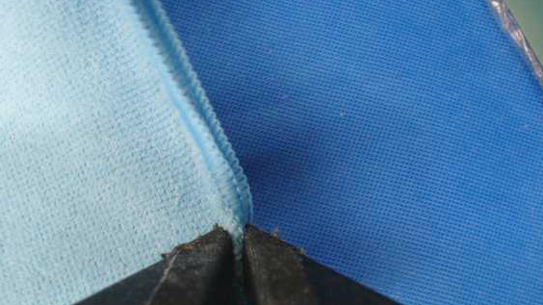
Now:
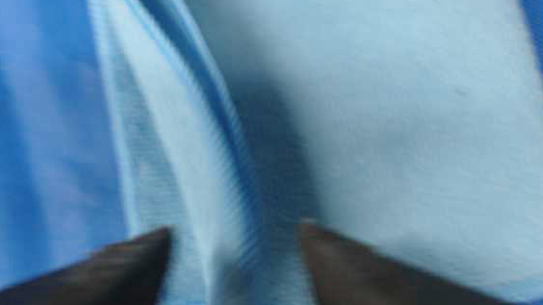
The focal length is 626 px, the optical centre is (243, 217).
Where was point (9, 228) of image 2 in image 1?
out of view
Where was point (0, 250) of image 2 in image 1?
out of view
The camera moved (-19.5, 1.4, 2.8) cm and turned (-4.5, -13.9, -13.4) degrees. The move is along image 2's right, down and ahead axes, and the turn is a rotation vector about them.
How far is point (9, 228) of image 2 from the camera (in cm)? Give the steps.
Same point in image 1: out of view, so can't triangulate
Estimated depth ≈ 23.8 cm
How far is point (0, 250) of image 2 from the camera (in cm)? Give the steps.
Same point in image 1: out of view, so can't triangulate
Estimated depth ≈ 23.8 cm
